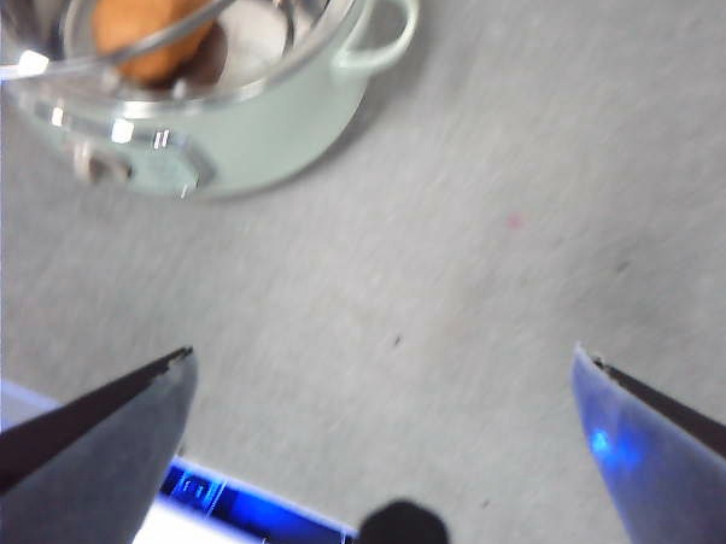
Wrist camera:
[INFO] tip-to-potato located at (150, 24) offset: 14.8 cm left, 8.4 cm up, 24.6 cm forward.
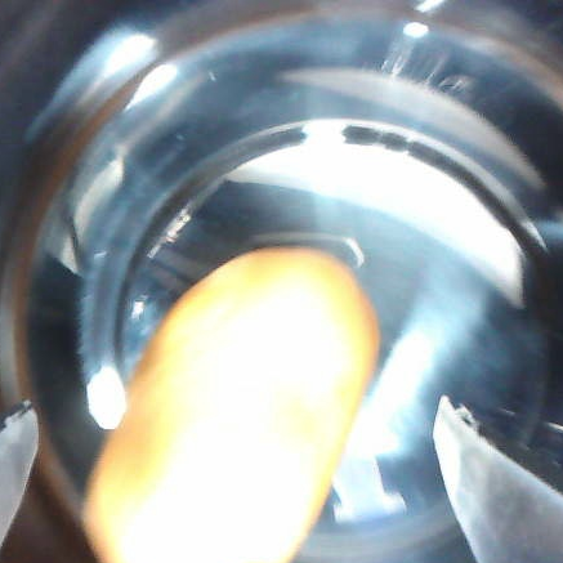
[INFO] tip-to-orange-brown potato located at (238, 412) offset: 0.2 cm left, 1.0 cm up, 1.3 cm back.
